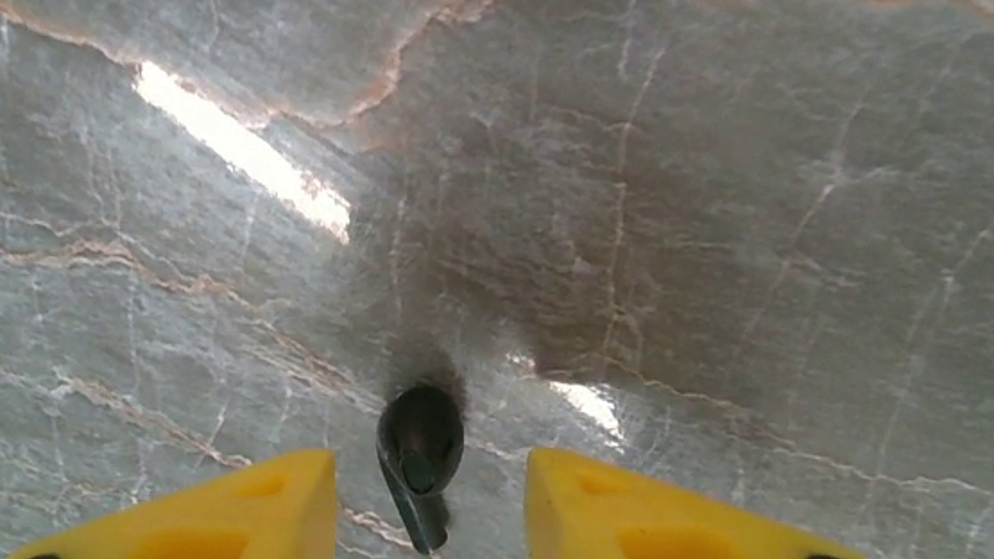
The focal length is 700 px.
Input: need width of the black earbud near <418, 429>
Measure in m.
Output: Roughly 0.011 m
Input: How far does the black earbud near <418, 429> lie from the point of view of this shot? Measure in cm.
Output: Roughly 10.4 cm
